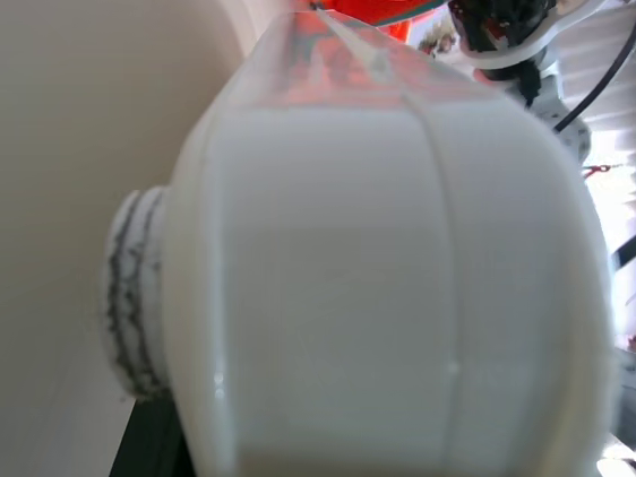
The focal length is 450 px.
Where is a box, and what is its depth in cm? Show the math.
Pixel: (379, 313)
Endpoints: (163, 263), (609, 263)
Size in pixels = 609 − 163 = 446 px
True size ≈ 6.3 cm
Depth = focal length × true size ÷ size in pixels = 450 × 6.3 ÷ 446 = 6.4 cm
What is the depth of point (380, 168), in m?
0.06
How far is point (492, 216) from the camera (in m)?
0.06
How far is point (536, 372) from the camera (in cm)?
6.1
